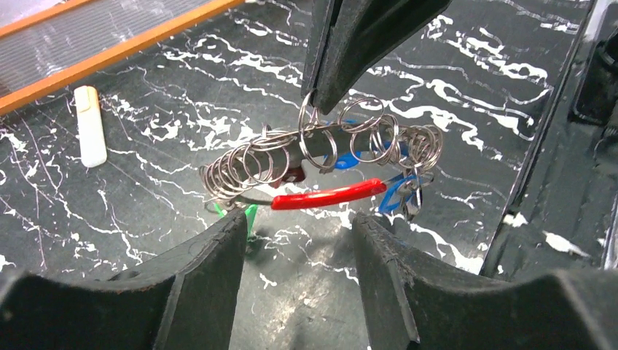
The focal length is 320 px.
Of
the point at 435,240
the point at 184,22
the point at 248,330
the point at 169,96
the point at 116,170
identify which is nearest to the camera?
the point at 248,330

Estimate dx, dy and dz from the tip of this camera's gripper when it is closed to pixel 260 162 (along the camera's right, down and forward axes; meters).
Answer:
(-0.019, -0.025, 0.006)

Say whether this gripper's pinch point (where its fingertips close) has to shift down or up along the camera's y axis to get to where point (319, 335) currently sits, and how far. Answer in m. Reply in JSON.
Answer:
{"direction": "down", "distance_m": 0.094}

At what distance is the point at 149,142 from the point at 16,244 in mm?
148

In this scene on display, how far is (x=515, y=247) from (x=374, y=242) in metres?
0.204

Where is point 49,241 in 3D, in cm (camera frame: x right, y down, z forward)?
(-23.0, 5.8, 28.3)

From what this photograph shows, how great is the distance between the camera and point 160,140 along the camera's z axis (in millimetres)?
333

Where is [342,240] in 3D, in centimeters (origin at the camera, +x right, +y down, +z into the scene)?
(3.2, 5.1, 25.6)

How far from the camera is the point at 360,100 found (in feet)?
1.049

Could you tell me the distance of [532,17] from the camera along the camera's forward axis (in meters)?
0.375

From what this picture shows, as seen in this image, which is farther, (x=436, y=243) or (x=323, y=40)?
(x=436, y=243)

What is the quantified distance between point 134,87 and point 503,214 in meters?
0.415

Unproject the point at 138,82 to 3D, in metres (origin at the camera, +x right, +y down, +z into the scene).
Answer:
(-0.203, -0.117, 0.385)

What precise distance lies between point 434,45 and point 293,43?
16.9 centimetres

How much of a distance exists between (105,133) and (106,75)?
10.4 cm

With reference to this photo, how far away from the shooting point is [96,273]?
0.860 ft

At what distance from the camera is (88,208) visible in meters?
0.297

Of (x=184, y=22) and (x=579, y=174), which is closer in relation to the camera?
(x=579, y=174)

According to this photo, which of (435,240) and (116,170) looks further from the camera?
(116,170)

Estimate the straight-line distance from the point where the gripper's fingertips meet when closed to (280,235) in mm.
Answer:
119

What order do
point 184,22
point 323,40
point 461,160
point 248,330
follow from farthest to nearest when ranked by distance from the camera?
point 184,22
point 461,160
point 248,330
point 323,40

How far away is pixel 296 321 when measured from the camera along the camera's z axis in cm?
22.8

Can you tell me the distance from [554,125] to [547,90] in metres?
0.044

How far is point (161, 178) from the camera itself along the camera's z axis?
30.7 centimetres

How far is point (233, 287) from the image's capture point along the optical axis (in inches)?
4.71

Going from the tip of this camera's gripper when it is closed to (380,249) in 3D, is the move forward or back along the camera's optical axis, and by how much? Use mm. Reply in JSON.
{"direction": "back", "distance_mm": 56}

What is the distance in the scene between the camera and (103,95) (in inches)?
14.97
